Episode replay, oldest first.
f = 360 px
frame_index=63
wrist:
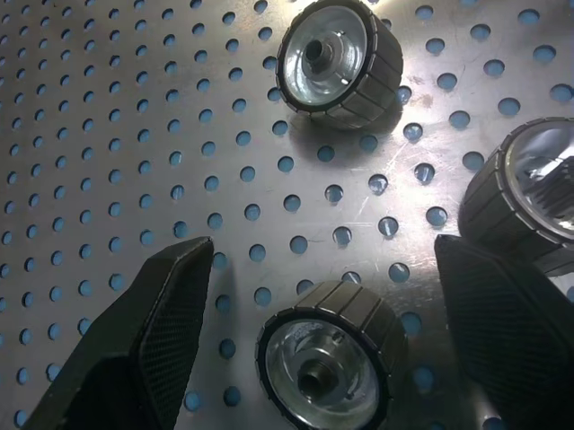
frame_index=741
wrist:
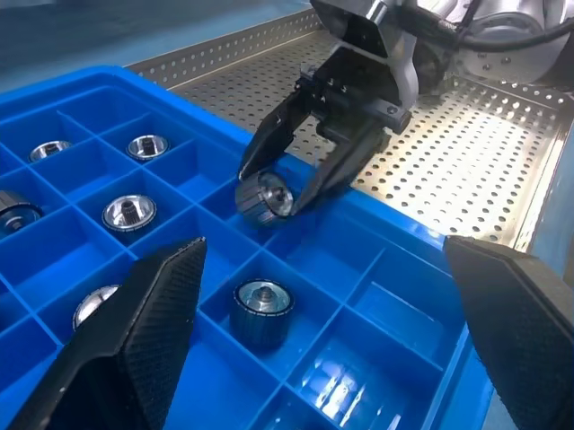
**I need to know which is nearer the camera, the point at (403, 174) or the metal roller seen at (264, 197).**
I'd say the metal roller seen at (264, 197).

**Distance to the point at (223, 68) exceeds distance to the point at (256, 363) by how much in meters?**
Depth difference is 0.322 meters.

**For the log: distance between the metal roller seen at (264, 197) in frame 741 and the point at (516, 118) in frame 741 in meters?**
Somewhere around 0.410 meters.

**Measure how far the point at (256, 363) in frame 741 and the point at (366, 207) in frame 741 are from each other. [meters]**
Around 0.112 meters, point to point.

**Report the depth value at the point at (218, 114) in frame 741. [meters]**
It's 0.405 meters away.

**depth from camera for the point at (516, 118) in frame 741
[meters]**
Roughly 0.456 meters.

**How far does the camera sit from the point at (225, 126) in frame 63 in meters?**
That's 0.144 meters.

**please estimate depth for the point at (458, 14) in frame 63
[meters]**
The camera is 0.125 meters from the point at (458, 14) in frame 63.

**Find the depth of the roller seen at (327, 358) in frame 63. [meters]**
The depth is 0.087 meters.

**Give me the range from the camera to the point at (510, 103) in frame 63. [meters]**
The camera is 0.113 meters from the point at (510, 103) in frame 63.

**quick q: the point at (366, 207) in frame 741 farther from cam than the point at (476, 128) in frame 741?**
No

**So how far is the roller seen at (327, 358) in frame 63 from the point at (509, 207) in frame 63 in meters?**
Close to 0.056 meters.

